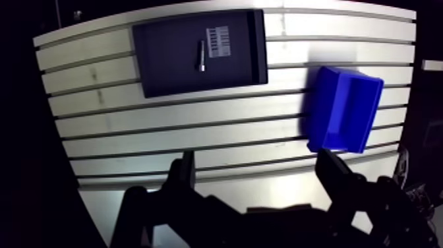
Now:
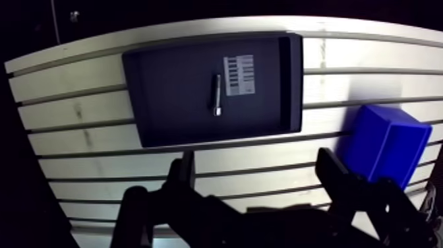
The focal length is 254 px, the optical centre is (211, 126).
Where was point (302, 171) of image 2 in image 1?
[277, 124]
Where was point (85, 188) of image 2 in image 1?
[94, 143]
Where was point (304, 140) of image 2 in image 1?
[274, 95]
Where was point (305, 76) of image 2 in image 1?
[269, 42]
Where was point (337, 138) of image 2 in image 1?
[302, 95]
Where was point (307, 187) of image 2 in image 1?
[282, 139]
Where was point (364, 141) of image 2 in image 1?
[324, 93]
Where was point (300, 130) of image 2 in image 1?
[267, 82]
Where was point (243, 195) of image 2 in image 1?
[228, 145]
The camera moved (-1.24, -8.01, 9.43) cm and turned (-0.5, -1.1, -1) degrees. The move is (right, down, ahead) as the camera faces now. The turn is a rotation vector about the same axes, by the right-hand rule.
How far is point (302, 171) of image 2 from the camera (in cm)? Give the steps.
Same point in image 1: (277, 124)
Lens distortion: too large to triangulate
Depth by eye ≈ 38.3 cm
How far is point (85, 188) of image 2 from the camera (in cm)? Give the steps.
Same point in image 1: (94, 143)
Lens distortion: too large to triangulate
Depth by eye ≈ 39.3 cm
